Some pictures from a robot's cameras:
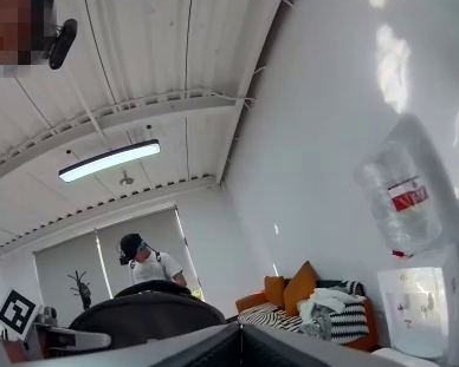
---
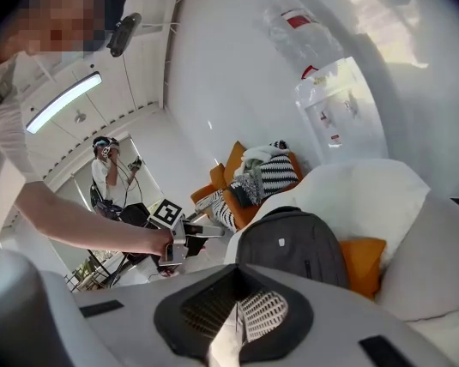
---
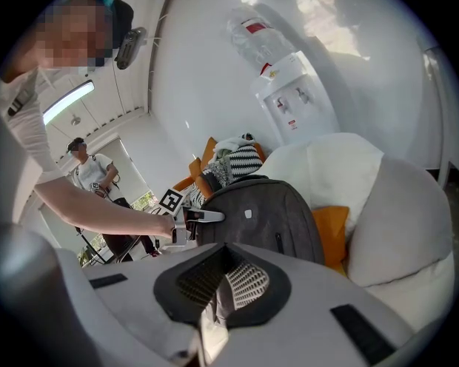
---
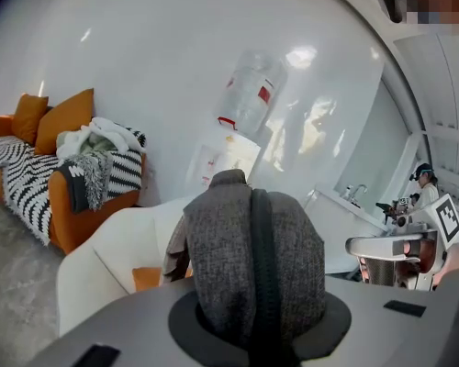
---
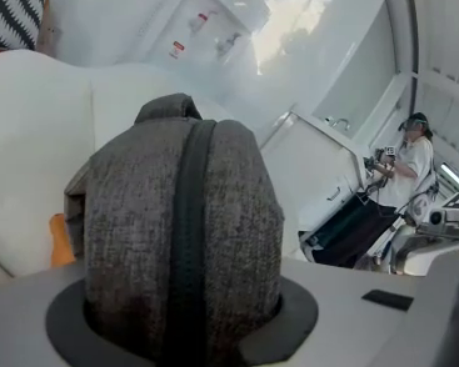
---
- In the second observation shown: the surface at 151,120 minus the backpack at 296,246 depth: 7.7ft
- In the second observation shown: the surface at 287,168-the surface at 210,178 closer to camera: The surface at 287,168
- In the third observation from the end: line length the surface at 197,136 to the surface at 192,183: 2.8ft
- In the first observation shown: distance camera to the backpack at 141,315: 0.7ft
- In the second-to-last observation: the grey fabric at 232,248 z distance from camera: 0.2ft
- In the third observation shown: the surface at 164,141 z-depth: 8.2ft
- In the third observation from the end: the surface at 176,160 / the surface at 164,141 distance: 1.9ft
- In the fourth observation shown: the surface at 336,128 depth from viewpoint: 3.2ft
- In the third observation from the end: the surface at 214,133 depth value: 4.3ft
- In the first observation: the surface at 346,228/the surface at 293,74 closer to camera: The surface at 346,228
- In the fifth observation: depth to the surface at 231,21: 1.4ft
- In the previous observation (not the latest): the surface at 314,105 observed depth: 2.9ft
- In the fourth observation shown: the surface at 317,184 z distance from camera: 3.7ft
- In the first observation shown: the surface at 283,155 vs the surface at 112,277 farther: The surface at 112,277
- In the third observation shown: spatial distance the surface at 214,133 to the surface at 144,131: 7.4ft
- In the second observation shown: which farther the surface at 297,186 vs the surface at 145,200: The surface at 145,200
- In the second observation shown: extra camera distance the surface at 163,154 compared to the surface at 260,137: 5.0ft
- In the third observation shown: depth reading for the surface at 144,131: 7.5ft
